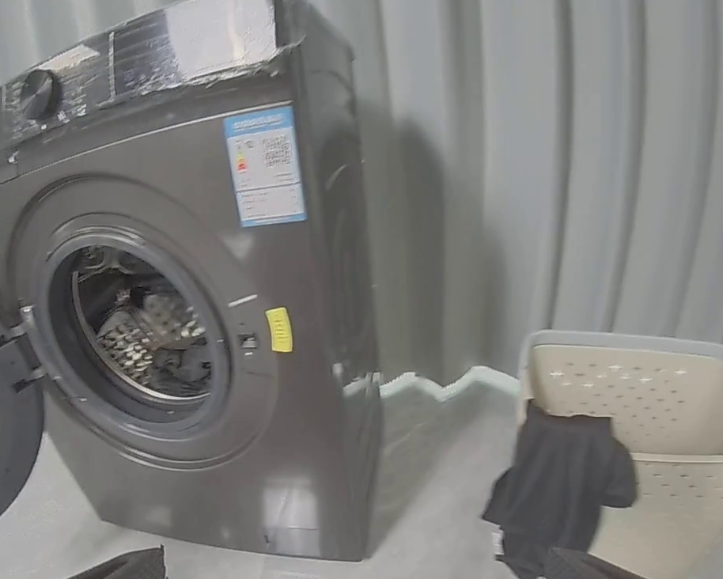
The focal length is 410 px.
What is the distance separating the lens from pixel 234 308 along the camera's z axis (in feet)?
1.52

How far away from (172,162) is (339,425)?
0.36m

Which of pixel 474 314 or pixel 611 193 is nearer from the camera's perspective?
pixel 611 193

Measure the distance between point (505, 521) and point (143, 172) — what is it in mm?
614

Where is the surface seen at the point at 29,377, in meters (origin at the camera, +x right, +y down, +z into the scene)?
(-0.512, 0.121, 0.511)

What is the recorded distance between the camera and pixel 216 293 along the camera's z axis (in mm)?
461

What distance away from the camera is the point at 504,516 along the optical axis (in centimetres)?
48.5

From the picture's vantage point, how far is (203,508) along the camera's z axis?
0.61 m

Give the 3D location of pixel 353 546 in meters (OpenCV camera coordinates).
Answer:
(-0.010, 0.426, 0.600)

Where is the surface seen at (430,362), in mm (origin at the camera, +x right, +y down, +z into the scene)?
(188, 195, 1089)

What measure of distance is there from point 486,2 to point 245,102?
2.424ft

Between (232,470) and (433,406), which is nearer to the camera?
(232,470)

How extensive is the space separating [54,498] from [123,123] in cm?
94.9

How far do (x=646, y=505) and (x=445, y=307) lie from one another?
633mm

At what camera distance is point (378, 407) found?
86.3 cm

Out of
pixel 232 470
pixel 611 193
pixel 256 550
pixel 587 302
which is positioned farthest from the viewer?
pixel 587 302

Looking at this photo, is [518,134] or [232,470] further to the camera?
[518,134]

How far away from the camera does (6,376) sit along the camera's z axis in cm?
48.1

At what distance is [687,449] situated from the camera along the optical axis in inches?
23.76

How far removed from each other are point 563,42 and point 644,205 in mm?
435

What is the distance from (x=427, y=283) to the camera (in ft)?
3.32

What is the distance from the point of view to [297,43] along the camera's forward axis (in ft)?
1.15

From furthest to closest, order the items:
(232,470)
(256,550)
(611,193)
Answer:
(611,193)
(256,550)
(232,470)
